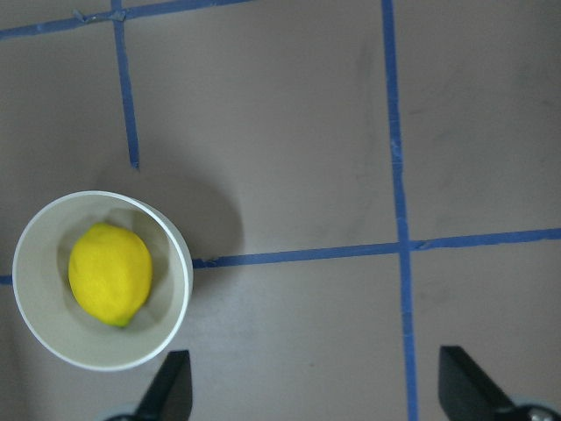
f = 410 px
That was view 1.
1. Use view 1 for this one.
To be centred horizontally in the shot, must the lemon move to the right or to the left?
right
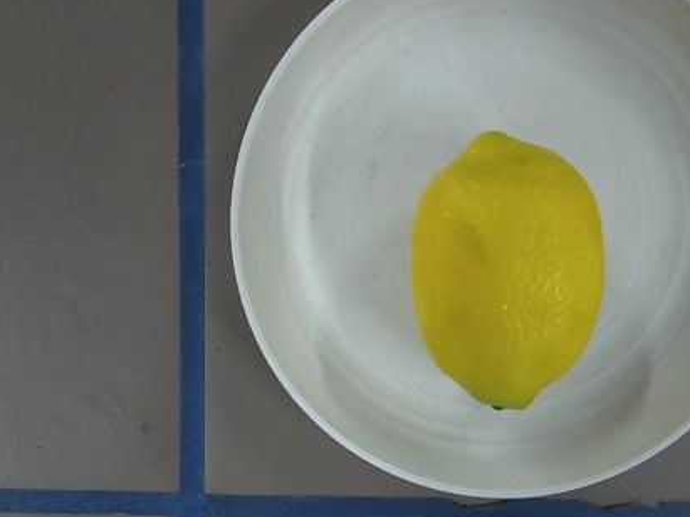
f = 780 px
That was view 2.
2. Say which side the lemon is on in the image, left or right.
right
